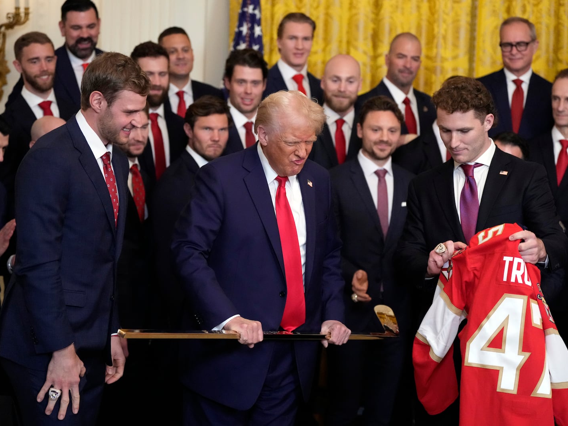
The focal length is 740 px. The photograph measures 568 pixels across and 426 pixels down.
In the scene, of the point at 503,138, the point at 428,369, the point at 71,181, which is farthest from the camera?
the point at 503,138

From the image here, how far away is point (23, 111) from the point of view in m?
4.55

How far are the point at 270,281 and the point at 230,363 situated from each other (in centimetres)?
36

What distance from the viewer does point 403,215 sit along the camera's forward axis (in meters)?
4.20

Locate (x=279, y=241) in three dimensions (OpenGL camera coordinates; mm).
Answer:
(-16, -111, -2913)

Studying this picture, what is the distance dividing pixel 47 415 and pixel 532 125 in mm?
3655

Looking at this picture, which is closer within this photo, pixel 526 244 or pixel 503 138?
pixel 526 244

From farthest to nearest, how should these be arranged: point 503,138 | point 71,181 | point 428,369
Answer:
point 503,138 > point 428,369 > point 71,181

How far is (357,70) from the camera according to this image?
4972 millimetres

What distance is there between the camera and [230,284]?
9.55ft

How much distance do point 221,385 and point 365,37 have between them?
164 inches

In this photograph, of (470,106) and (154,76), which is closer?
(470,106)

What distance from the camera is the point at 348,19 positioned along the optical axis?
6338 millimetres

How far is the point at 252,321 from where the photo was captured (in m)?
2.65

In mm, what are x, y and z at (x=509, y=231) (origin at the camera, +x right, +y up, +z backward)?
(829, -67, -2698)

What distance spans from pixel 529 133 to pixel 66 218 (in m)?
3.38

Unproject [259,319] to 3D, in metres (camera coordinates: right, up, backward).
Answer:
(-0.10, -0.42, -2.90)

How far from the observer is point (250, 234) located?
9.53ft

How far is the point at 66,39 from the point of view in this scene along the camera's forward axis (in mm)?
5076

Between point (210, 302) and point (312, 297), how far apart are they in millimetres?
524

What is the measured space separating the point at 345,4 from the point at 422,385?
4193 mm

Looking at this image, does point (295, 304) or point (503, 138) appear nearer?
point (295, 304)

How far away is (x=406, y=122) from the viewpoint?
5.17 meters
